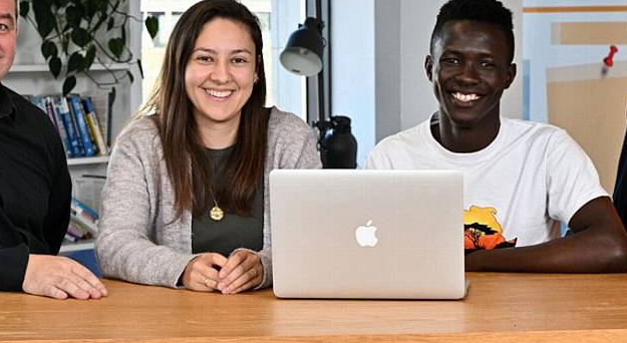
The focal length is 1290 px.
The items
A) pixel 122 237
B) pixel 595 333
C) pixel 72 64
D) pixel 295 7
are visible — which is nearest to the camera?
pixel 595 333

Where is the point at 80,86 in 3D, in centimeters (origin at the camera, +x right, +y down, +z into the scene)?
(-92, -34, 515)

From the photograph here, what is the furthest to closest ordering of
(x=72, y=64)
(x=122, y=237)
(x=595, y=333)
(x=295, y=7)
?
(x=295, y=7)
(x=72, y=64)
(x=122, y=237)
(x=595, y=333)

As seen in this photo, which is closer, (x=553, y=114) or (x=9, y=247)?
(x=9, y=247)

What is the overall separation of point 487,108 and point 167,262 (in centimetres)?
77

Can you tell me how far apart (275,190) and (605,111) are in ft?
9.38

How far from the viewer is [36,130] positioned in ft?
9.17

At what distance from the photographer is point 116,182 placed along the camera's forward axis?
264 centimetres

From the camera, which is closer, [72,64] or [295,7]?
[72,64]

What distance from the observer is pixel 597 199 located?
263 cm

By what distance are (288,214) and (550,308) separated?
18.9 inches

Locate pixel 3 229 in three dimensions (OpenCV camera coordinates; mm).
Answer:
(-631, 117, 2660)

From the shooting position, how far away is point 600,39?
483cm

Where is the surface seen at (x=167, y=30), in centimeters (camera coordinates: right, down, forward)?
(-64, -62, 568)

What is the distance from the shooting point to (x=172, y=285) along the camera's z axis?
2447 mm

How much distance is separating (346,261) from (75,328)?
19.1 inches

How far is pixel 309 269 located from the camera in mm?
2295

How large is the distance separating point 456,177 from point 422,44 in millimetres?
3272

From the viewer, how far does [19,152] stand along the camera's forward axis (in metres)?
2.73

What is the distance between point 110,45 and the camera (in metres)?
4.98

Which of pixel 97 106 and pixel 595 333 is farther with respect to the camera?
pixel 97 106

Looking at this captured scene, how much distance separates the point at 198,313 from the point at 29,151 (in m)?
0.74

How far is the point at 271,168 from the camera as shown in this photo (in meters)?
2.68
